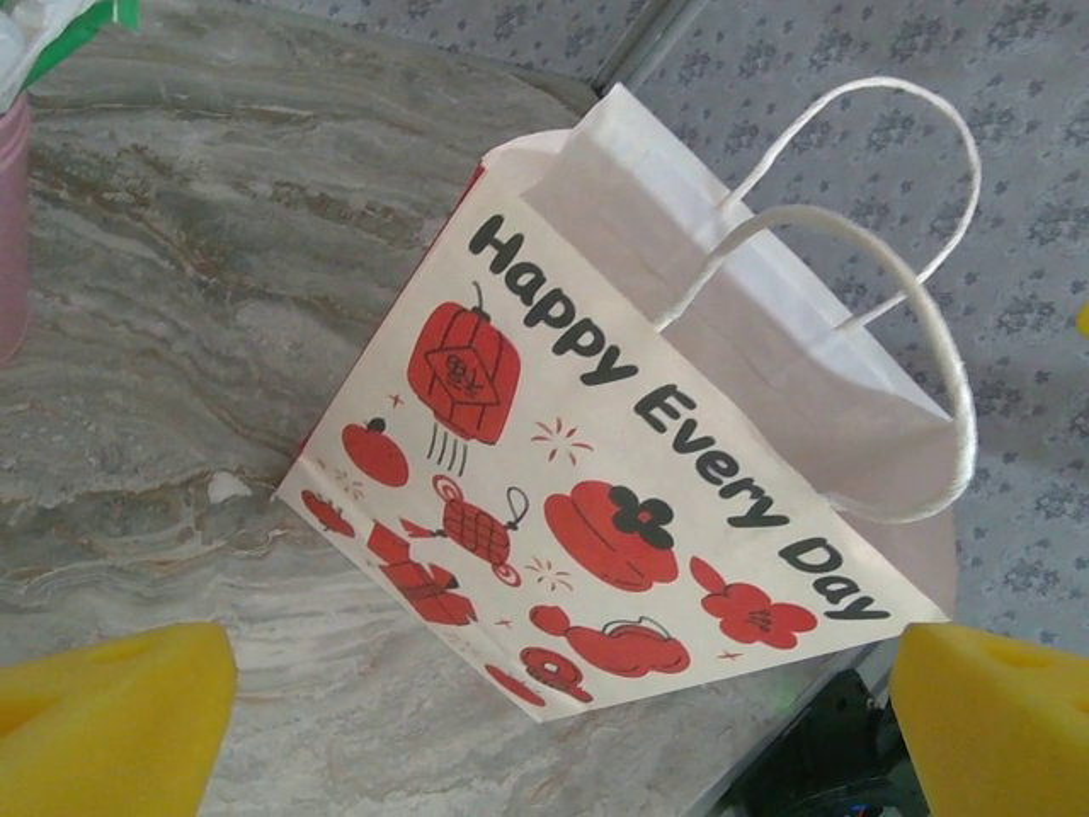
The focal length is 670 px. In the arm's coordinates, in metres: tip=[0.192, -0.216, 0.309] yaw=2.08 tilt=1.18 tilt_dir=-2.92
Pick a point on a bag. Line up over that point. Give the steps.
Bag: pixel (594, 494)
Going straight down, the gripper lands: below the image
Offset right in the image ≈ 0.080 m
Offset up in the image ≈ 0.098 m
Image right, in the arm's axes = (cos(yaw), sin(yaw)) = (cos(2.08), sin(2.08)) = (-0.487, 0.873)
Image up, in the arm's axes = (-sin(yaw), cos(yaw)) = (-0.873, -0.487)
Move = offset right × image right + offset up × image up = 0.080 × (-0.487, 0.873) + 0.098 × (-0.873, -0.487) = (-0.125, 0.022) m
Goal = tip + move = (0.192, -0.216) + (-0.125, 0.022) = (0.067, -0.194) m
Distance to move = √((-0.125)² + 0.022²) = 0.127 m
Lined up before the move (within 0.02 m)? 0.127 ≥ 0.02, so no
